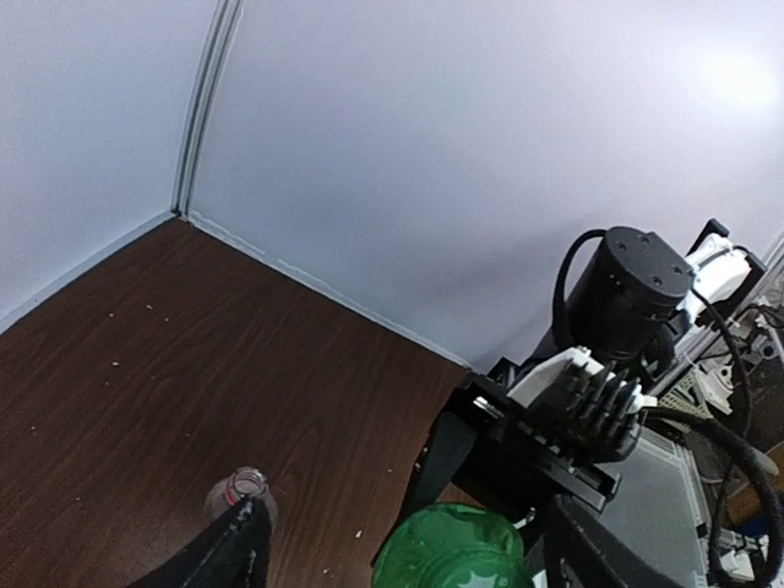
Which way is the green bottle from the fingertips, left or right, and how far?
About 13 mm right.

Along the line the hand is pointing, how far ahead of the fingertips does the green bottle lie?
The green bottle: 8 mm.

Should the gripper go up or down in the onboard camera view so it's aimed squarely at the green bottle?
It's down.

